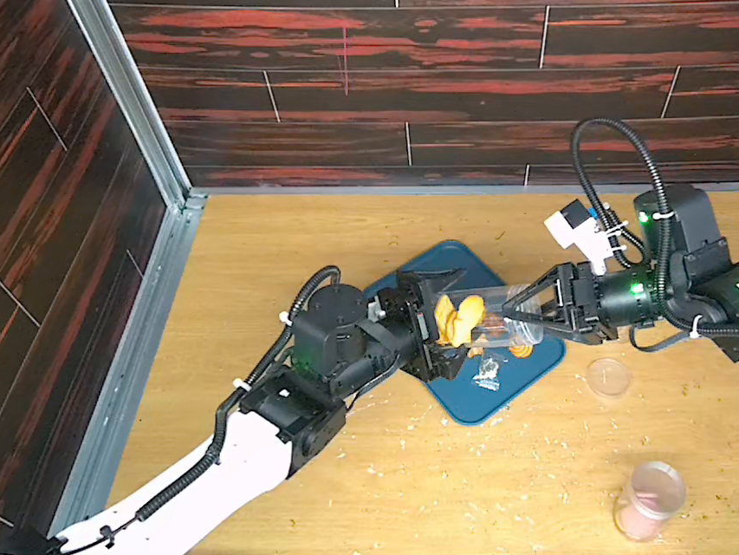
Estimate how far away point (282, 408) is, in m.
0.58
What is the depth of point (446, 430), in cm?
92.2
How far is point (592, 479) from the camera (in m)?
0.88
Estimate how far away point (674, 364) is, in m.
0.99
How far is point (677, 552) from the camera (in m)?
0.82
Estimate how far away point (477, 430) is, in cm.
92.0
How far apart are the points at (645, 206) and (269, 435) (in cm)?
39.6
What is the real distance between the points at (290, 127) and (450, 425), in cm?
59.2
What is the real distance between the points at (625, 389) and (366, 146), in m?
0.62
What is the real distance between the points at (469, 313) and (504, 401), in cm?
27.5
